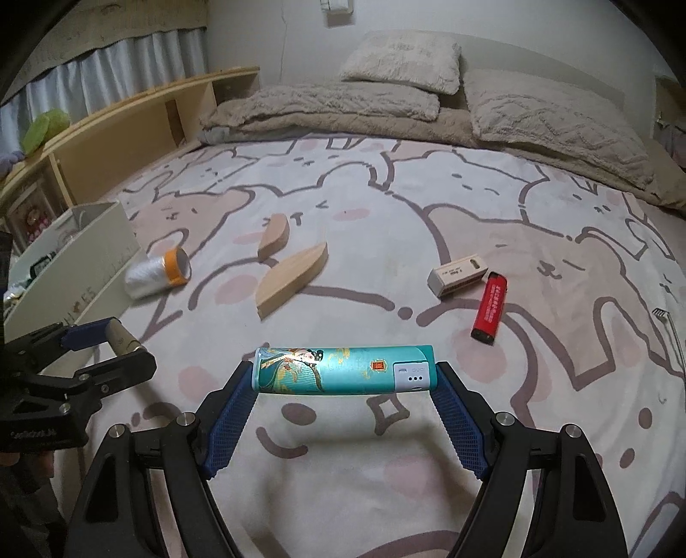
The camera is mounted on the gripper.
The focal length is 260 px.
**Question:** Check if the spot at pixel <498, 130> is closer to camera than the spot at pixel <208, 255>.
[1] Yes
[2] No
**Answer:** 2

**Question:** Can you tell how far the spot at pixel <335, 359> is from the camera?
[1] 71 mm
[2] 109 mm
**Answer:** 2

**Question:** camera to the spot at pixel <192, 205> distance pls
[1] 869 mm
[2] 438 mm
**Answer:** 2

